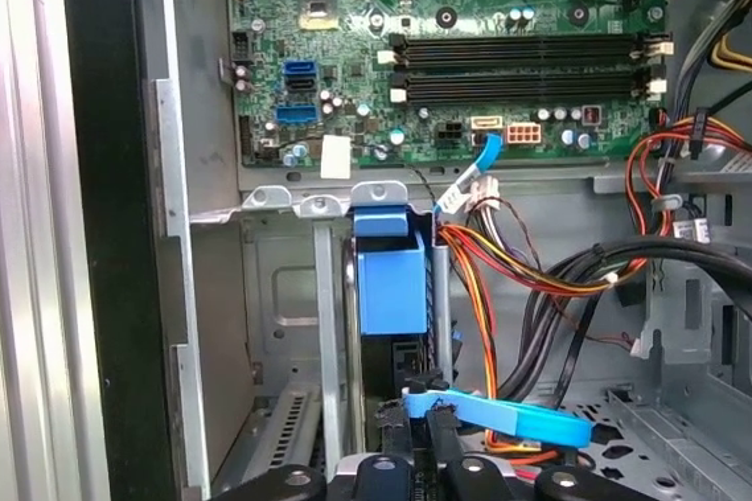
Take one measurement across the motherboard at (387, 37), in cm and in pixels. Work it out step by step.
Physical size: about 23.7 cm
Edges: (231, 37), (665, 37)
Size in the image = 665 - 231 = 434 px
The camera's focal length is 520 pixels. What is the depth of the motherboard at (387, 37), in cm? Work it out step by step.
Distance = focal length * physical size / size in the image = 520 * 23.7 / 434 = 28.4 cm
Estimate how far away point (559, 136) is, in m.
0.300
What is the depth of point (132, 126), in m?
0.142
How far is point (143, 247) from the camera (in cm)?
14.5
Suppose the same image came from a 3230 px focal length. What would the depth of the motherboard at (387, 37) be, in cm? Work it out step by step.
Distance = focal length * physical size / size in the image = 3230 * 23.7 / 434 = 176.4 cm
